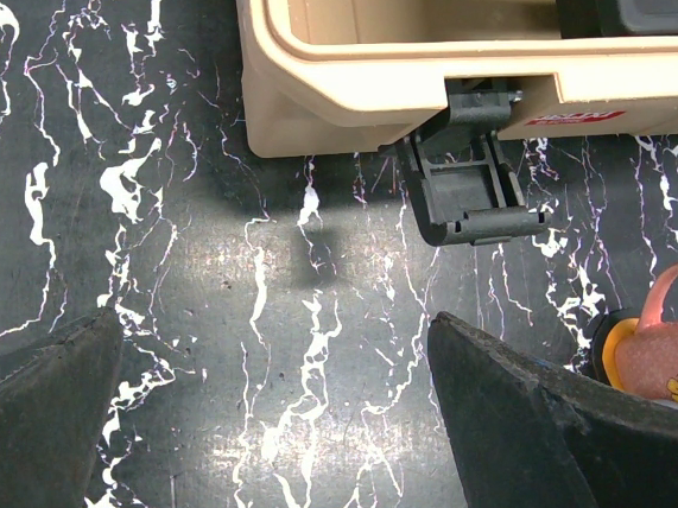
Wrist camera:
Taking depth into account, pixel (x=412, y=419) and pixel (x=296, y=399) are 8.5 centimeters apart.
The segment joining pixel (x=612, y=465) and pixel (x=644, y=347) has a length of 35.9 centimeters.
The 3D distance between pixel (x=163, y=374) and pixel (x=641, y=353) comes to 33.0 centimeters.
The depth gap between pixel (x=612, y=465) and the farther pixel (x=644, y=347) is 31.1 centimeters.
